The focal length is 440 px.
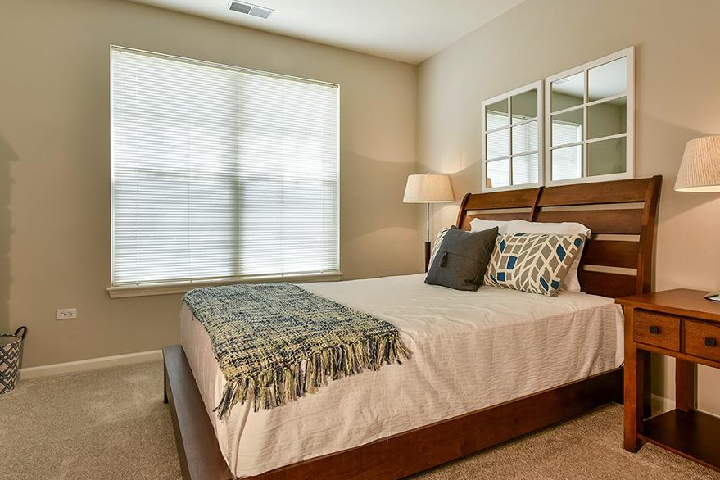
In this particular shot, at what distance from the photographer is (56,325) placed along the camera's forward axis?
3170mm

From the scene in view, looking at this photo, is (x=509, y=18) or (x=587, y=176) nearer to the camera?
(x=587, y=176)

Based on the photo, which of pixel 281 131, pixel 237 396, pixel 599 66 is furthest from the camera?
pixel 281 131

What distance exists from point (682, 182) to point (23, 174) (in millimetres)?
3986

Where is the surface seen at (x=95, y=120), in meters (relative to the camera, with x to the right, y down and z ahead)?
(-1.97, -0.89, 3.28)

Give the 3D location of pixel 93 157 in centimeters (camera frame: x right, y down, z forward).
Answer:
(-199, -61, 328)

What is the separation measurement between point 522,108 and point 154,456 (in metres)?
3.30

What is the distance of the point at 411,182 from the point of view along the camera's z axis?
403 cm

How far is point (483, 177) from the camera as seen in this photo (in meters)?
3.76

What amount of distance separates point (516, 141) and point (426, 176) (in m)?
0.83

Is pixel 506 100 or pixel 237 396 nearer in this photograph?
pixel 237 396

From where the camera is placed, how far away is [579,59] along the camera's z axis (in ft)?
9.59

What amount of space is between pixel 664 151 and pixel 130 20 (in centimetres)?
380

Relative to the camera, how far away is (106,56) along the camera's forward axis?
330cm

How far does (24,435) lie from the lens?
2246mm

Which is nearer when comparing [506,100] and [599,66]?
[599,66]

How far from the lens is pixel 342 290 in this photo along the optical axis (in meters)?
2.72

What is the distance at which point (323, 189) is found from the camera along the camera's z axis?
4196 millimetres

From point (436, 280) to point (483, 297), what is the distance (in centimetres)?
52

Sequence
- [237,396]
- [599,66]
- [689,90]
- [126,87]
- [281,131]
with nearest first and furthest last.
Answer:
[237,396] < [689,90] < [599,66] < [126,87] < [281,131]

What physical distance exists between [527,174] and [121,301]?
3.28m

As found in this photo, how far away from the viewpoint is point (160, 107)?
3.48 m

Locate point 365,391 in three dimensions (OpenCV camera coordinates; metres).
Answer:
(0.02, 0.55, 1.57)
